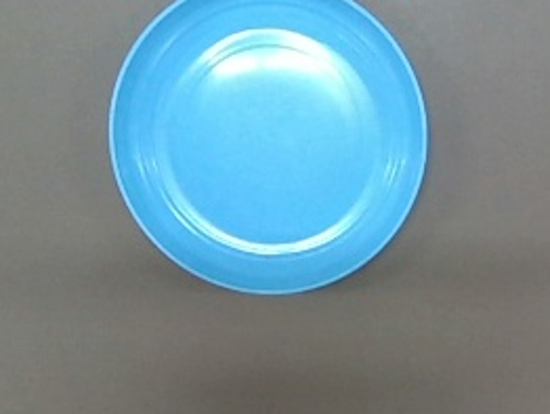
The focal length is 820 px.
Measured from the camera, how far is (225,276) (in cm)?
53.1

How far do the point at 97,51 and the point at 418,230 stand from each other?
236 millimetres

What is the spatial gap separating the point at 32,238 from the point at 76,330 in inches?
2.69

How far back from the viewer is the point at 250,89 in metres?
0.53

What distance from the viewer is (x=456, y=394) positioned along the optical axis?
0.55 m

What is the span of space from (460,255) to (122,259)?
226 millimetres

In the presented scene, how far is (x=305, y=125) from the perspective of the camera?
1.738 feet

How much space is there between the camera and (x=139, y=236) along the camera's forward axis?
21.72 inches

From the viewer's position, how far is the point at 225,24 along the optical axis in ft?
1.71

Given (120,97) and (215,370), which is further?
(215,370)

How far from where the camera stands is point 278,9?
0.52 m

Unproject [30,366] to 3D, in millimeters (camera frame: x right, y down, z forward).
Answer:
(-167, 110, 568)

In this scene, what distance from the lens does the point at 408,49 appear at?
0.53 m

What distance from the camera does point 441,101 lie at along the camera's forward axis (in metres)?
0.53

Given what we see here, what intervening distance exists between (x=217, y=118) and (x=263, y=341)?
15.2 centimetres

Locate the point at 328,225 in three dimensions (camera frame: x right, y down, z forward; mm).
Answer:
(36, 13, 536)

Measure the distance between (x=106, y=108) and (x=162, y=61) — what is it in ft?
0.17

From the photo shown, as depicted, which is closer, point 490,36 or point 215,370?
point 490,36

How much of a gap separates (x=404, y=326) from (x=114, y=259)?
0.20 metres

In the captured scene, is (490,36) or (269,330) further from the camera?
(269,330)

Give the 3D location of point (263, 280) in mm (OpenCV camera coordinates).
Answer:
(-7, 48, 531)
